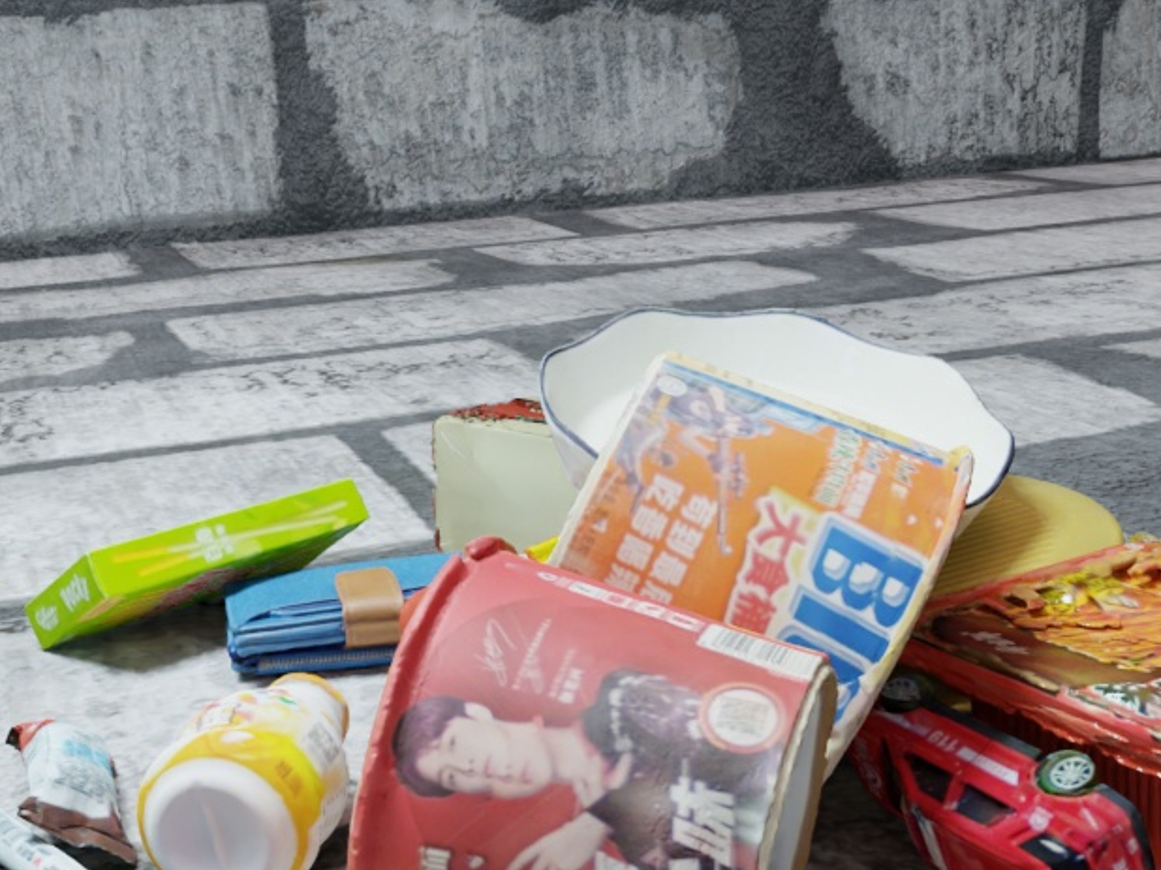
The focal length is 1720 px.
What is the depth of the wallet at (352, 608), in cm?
82.2
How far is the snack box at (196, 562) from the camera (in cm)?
85.6
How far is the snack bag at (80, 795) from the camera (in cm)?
64.8
